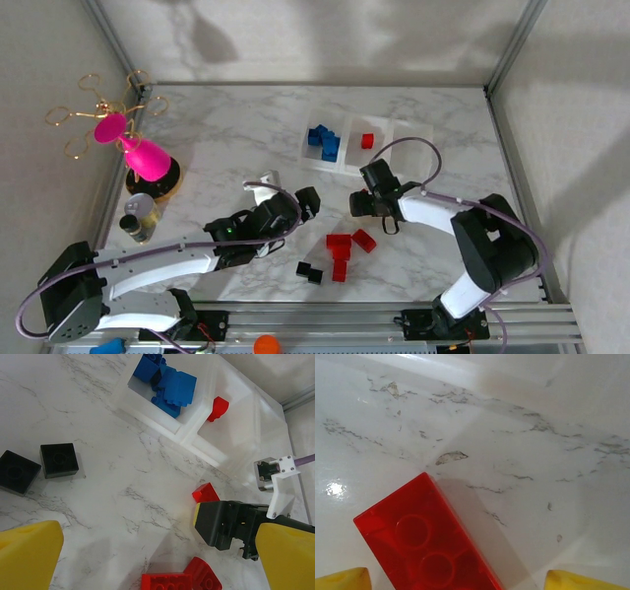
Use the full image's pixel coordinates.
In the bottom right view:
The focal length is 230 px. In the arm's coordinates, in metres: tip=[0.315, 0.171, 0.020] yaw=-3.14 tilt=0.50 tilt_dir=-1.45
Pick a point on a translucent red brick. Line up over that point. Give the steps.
Translucent red brick: at (437, 560)
Going straight down, the gripper lands at: (458, 581)
Offset right in the image ≈ -0.007 m
Offset up in the image ≈ 0.010 m
Image right, in the arm's axes = (cos(yaw), sin(yaw)) = (cos(-3.14), sin(-3.14)) = (-1.000, -0.002)
Image up, in the arm's axes = (-sin(yaw), cos(yaw)) = (0.002, -1.000)
Move = offset right * image right + offset up * image up = -0.007 * (-1.000, -0.002) + 0.010 * (0.002, -1.000) = (0.007, -0.010) m
Target = tip + move = (0.315, 0.171) + (0.007, -0.010) = (0.322, 0.161) m
Distance to move = sqrt(0.007^2 + (-0.010)^2) = 0.012 m
Already lined up (within 0.02 m)? 0.012 < 0.02, so yes
